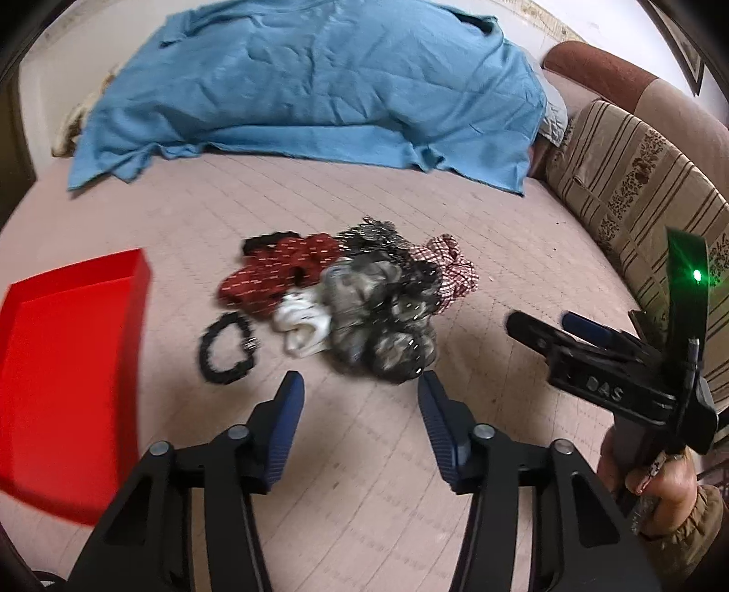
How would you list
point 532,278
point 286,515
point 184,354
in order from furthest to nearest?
point 532,278, point 184,354, point 286,515

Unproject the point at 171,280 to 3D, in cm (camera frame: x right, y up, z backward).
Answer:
(-18.2, 2.4, -22.2)

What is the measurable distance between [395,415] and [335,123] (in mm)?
462

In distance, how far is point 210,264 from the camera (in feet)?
0.793

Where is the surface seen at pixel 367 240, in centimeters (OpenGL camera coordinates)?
(0.5, 5.4, -23.1)

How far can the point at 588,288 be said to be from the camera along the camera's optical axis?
345 millimetres

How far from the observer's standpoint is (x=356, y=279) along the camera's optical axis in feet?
0.593

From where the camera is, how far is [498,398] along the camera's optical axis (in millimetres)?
214

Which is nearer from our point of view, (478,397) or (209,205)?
(478,397)

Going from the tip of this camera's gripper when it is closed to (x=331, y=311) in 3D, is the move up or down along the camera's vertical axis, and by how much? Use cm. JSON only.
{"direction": "up", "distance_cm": 3.1}

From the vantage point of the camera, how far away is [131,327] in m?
0.166

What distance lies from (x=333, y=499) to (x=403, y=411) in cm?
8.3

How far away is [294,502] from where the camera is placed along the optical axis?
14.0 centimetres

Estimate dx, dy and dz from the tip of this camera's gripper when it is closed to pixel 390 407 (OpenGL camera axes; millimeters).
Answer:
(21, -40, -66)

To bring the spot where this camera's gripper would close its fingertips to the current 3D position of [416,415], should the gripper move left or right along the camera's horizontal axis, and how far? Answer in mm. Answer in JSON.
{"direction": "right", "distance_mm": 41}

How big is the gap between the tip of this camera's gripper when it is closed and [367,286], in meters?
0.069

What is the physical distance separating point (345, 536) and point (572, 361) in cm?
16.5

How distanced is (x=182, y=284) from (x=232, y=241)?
0.072 meters

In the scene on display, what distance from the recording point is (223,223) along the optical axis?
278mm

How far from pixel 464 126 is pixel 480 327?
45.0 cm

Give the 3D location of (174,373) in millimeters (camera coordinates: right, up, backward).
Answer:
(-143, -52, -175)

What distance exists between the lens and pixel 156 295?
209 millimetres

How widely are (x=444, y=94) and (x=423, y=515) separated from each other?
590 millimetres

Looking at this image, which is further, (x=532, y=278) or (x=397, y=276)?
(x=532, y=278)

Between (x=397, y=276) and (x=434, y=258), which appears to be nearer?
(x=397, y=276)

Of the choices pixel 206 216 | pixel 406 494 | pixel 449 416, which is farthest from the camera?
pixel 206 216

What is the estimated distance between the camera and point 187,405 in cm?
16.3
